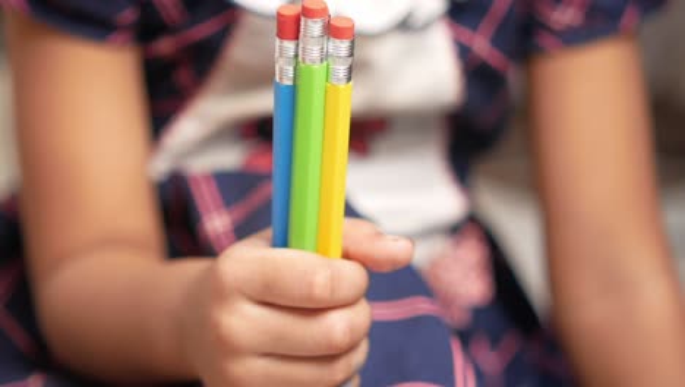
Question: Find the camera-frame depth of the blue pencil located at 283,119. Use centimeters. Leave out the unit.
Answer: 43.3

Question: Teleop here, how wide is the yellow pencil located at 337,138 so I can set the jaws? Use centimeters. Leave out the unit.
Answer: 0.7

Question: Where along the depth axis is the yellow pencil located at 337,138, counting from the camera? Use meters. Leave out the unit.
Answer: 0.431

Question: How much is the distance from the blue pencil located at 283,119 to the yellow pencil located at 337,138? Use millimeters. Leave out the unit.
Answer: 18

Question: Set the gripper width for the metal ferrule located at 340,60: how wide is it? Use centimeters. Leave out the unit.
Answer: 0.7

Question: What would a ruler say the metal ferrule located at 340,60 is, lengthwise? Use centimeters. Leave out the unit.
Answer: 1.3

